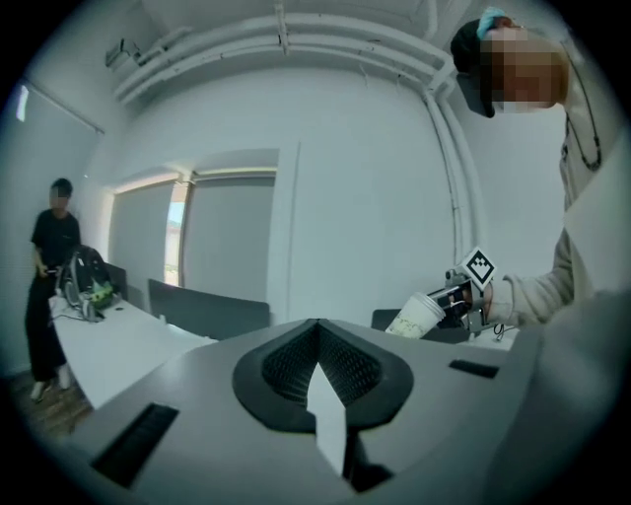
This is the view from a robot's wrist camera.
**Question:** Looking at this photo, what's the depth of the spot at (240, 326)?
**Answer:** about 576 millimetres

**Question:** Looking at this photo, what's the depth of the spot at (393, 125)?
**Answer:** about 754 millimetres

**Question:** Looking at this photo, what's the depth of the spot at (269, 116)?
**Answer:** about 731 millimetres

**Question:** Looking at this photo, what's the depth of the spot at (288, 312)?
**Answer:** about 671 millimetres

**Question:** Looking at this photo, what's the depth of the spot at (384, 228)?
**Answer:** about 708 millimetres

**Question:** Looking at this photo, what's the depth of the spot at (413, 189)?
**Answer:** about 727 millimetres

